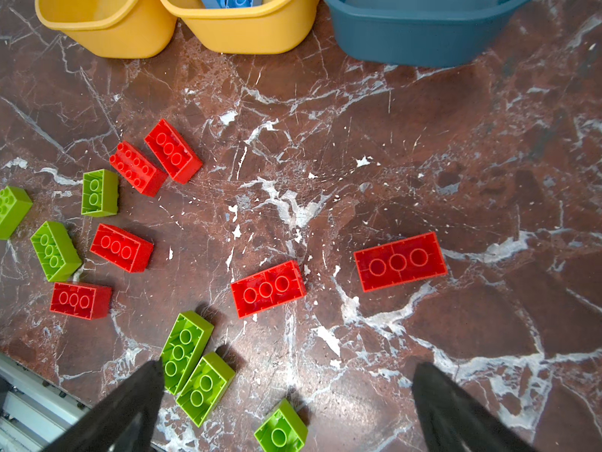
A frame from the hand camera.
Could a small leftward step, from the camera's view, help line the gripper up with the red lego at pixel <410, 259>?
no
If a curtain were drawn across the photo starting from the left edge, would the red lego at pixel <410, 259> be hidden before the centre is?
no
